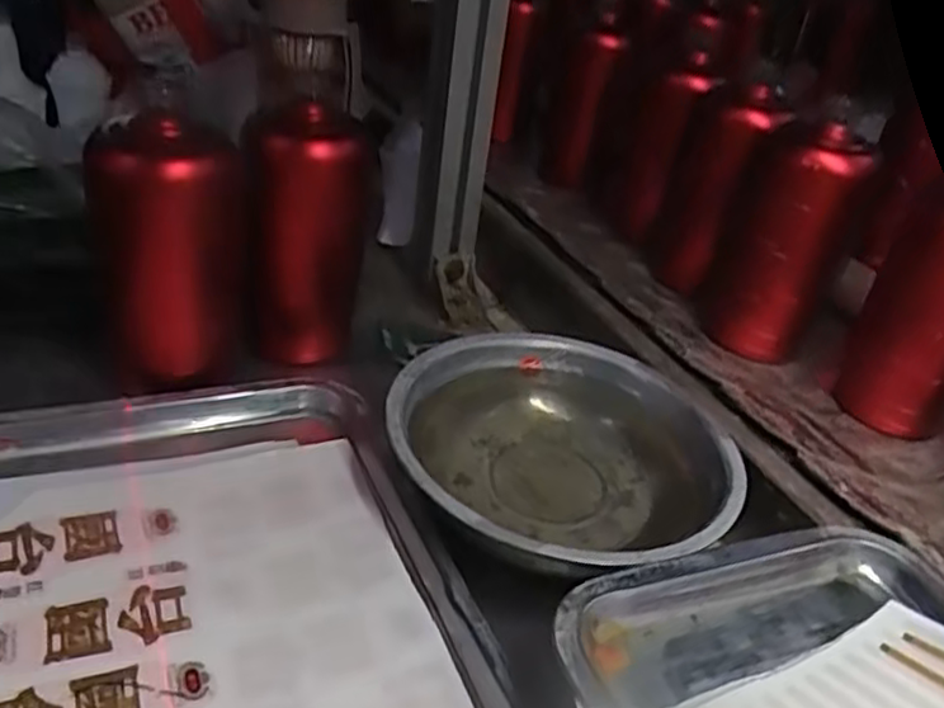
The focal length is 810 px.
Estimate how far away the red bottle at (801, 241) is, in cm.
60.1
